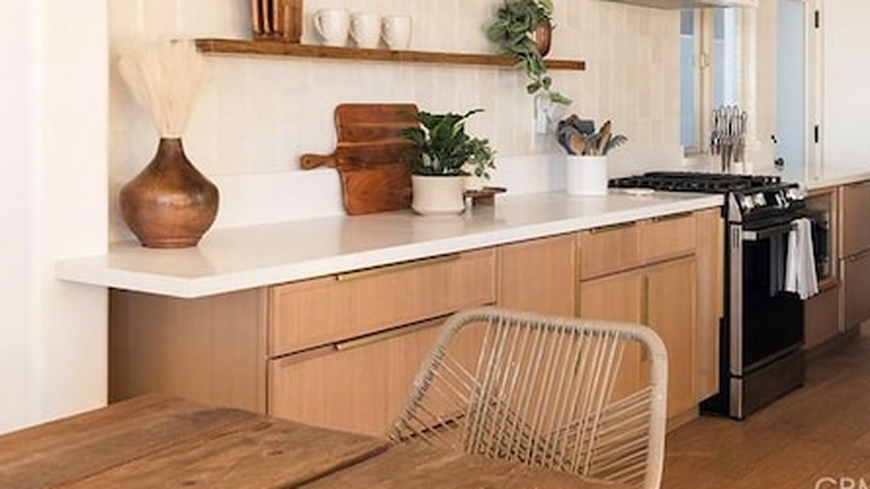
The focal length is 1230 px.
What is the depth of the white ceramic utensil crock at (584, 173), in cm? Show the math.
Endpoints: (565, 176), (608, 176)
Actual size ≈ 16.9 cm
Apparent size = 608 - 565 = 43 px
Distance = focal length * actual size / apparent size = 1230 * 16.9 / 43 = 483.4 cm
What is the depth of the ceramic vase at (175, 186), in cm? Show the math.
Endpoints: (169, 138), (169, 248)
Actual size ≈ 27.8 cm
Apparent size = 248 - 138 = 110 px
Distance = focal length * actual size / apparent size = 1230 * 27.8 / 110 = 310.9 cm
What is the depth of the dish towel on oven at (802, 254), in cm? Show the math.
Endpoints: (799, 219), (801, 300)
Actual size ≈ 34.3 cm
Apparent size = sqrt((801 - 799)^2 + (300 - 219)^2) = 81 px
Distance = focal length * actual size / apparent size = 1230 * 34.3 / 81 = 520.9 cm
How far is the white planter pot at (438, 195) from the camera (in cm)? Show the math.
Endpoints: (412, 195), (465, 195)
Actual size ≈ 16.9 cm
Apparent size = 465 - 412 = 53 px
Distance = focal length * actual size / apparent size = 1230 * 16.9 / 53 = 392.2 cm
